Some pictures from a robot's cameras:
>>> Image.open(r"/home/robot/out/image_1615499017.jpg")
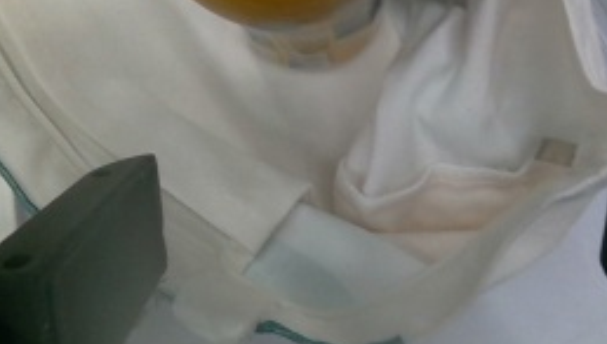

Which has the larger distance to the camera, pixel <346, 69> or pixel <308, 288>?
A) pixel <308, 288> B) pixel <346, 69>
B
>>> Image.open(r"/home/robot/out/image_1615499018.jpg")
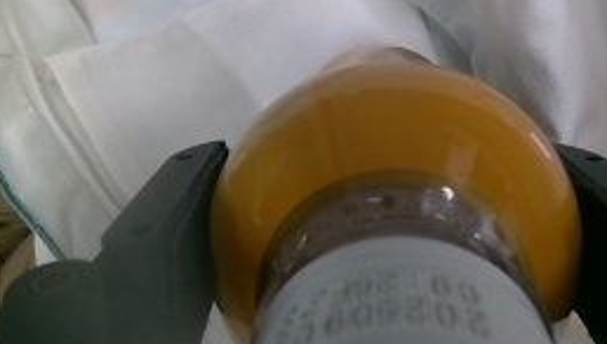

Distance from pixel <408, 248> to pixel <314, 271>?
0.012 m
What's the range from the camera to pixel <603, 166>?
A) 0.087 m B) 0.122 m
A
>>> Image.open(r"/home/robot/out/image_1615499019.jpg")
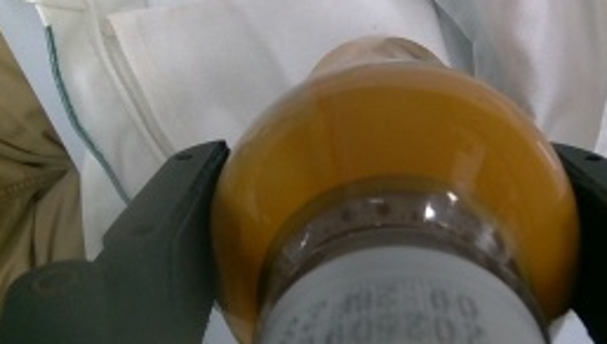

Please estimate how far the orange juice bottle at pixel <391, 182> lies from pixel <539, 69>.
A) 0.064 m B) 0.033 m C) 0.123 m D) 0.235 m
C
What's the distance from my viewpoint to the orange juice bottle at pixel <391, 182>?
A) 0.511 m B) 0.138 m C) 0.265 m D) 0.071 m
D
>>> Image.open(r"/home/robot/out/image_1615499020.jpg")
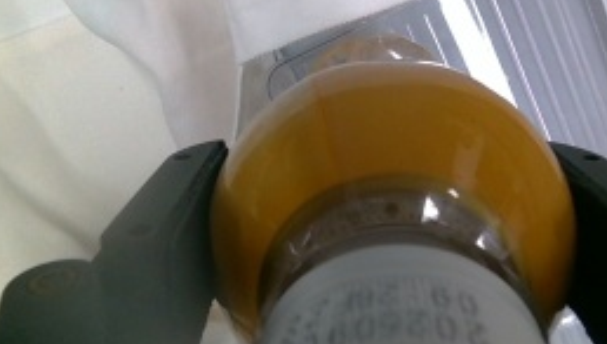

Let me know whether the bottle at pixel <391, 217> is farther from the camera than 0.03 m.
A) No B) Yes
B
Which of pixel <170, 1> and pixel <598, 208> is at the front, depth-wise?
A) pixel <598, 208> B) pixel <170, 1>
A
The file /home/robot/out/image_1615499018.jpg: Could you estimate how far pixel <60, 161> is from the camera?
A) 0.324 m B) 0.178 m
B
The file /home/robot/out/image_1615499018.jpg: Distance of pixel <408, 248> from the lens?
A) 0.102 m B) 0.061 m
B
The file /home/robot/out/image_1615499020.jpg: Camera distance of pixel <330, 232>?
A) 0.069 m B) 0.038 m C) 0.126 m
A
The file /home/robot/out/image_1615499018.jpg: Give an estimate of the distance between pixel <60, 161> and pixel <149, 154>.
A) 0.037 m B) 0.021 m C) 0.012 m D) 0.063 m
A
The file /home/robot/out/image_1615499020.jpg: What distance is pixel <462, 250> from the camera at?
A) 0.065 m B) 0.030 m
A
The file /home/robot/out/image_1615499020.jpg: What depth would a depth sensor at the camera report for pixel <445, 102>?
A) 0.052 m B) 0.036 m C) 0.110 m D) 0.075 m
D
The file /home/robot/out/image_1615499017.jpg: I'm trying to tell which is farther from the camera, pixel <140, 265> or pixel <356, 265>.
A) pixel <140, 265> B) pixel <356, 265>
B
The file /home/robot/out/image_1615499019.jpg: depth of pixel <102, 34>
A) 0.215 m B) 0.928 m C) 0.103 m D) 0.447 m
A
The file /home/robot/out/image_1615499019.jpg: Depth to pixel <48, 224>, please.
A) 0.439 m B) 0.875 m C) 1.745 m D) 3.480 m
A
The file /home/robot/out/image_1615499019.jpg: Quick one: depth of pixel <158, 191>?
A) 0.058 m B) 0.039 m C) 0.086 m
C
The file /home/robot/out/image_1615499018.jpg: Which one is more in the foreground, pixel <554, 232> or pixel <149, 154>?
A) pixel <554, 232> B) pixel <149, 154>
A
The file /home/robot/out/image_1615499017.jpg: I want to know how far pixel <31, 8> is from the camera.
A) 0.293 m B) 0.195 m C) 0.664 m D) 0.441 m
B
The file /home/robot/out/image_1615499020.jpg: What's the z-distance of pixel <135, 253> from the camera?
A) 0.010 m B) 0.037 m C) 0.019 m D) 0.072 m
D
